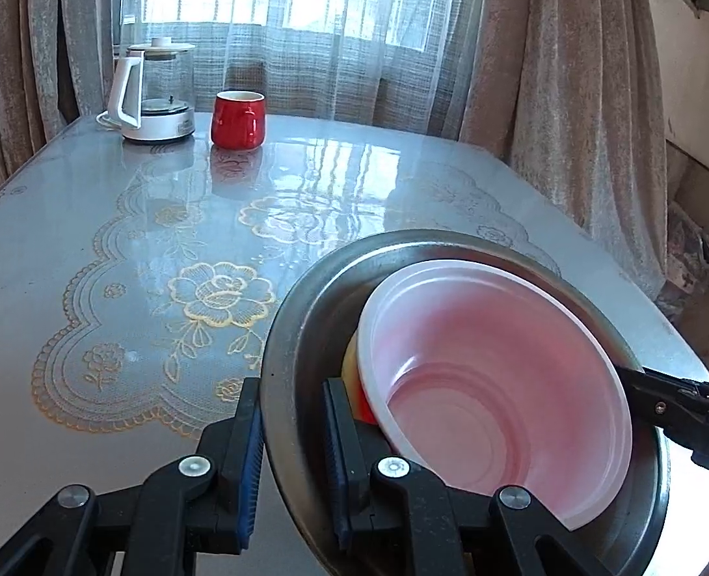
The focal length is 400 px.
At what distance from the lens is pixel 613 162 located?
1.06m

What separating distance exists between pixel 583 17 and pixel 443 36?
0.44 meters

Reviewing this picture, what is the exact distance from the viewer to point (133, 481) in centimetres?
17.9

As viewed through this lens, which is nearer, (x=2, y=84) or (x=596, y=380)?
(x=596, y=380)

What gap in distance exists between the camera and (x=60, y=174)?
0.43 metres

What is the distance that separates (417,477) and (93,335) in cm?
27.0

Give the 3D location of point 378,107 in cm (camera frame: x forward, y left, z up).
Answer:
(111.8, -8.7, 53.9)

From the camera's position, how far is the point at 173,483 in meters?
0.07

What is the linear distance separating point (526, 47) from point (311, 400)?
1.17 metres

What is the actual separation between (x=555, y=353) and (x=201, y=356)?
22.4 cm

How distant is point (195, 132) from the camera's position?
0.64m

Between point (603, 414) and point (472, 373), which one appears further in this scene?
point (472, 373)

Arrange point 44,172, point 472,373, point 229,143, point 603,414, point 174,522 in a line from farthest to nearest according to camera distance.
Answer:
point 229,143, point 44,172, point 472,373, point 603,414, point 174,522

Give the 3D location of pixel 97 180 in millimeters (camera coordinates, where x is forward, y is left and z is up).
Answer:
(438, 338, 145)

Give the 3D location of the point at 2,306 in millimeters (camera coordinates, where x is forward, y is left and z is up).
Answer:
(239, 294, -18)

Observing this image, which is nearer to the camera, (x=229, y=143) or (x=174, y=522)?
(x=174, y=522)

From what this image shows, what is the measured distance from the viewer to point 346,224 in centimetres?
46.4

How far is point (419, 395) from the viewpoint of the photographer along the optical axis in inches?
6.62

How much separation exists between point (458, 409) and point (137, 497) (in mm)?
136

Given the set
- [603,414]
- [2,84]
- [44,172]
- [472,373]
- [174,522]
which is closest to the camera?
[174,522]

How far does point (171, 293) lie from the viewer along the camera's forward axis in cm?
30.8

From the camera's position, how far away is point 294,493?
0.293ft

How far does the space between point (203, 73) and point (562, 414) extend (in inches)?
43.65
